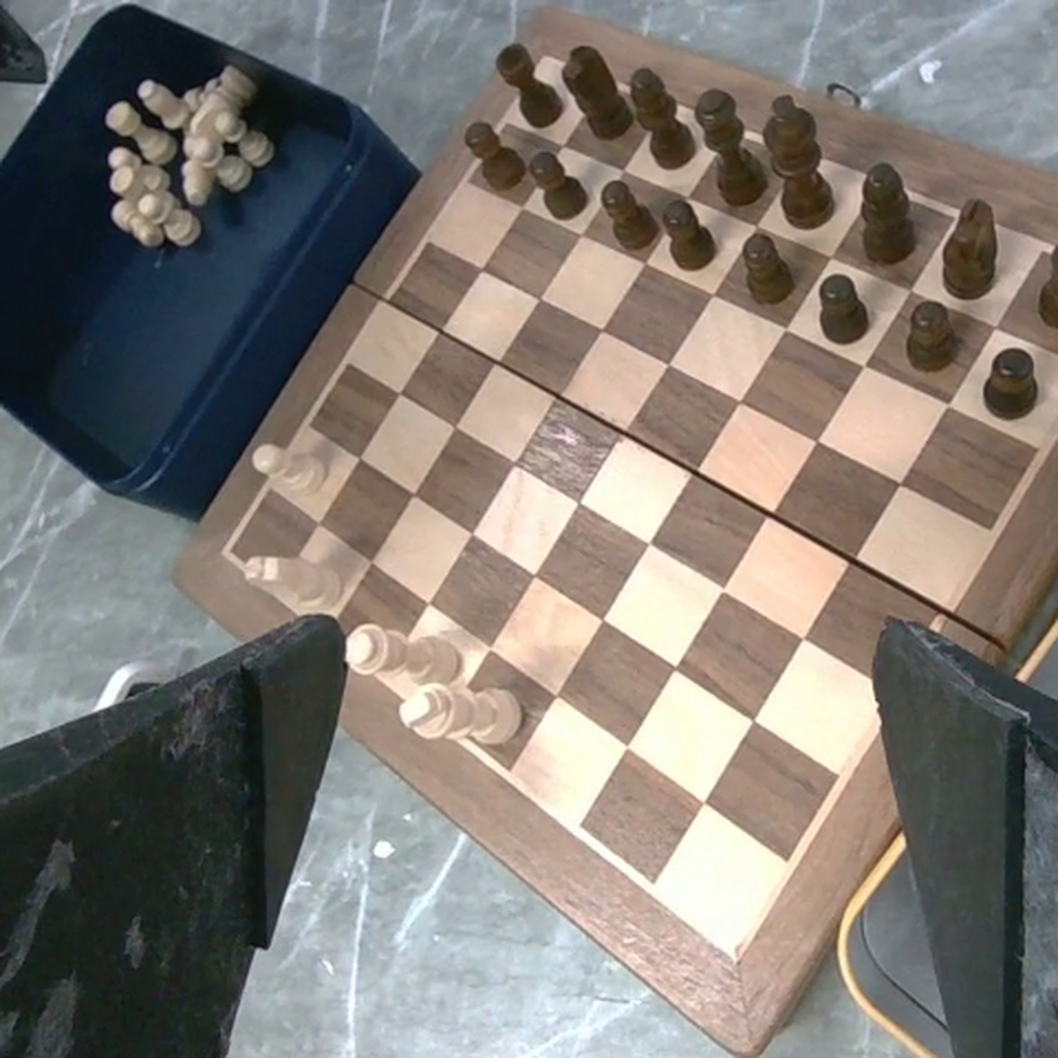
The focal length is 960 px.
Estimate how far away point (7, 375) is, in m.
0.46
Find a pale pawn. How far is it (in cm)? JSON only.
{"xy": [448, 710], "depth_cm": 28.4}
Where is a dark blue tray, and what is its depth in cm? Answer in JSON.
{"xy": [135, 342], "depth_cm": 46.1}
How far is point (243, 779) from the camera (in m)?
0.11
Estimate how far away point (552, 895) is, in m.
0.31
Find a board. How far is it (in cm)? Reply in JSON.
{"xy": [686, 816], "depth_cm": 29.9}
